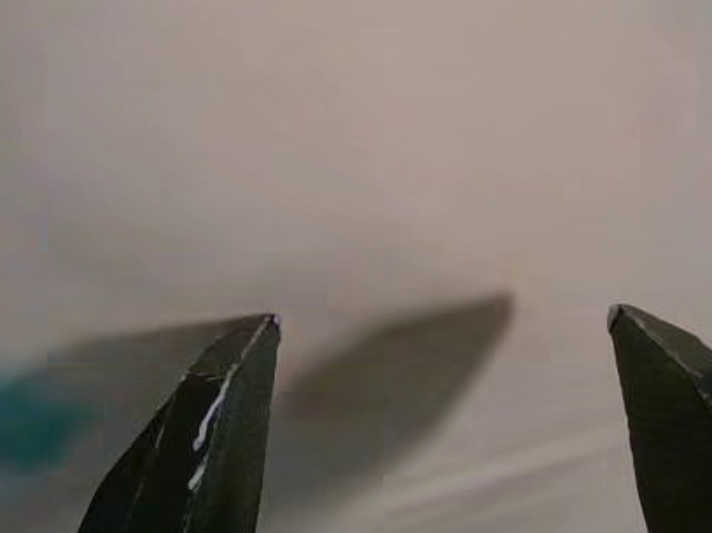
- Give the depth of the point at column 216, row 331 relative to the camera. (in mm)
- It's roughly 109 mm from the lens.
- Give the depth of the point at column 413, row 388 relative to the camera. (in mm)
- It's roughly 134 mm from the lens.
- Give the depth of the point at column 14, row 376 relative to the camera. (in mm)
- It's roughly 110 mm from the lens.
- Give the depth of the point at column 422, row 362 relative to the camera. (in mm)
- It's roughly 132 mm from the lens.
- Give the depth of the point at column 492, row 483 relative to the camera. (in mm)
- It's roughly 146 mm from the lens.
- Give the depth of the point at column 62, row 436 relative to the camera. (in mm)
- It's roughly 110 mm from the lens.
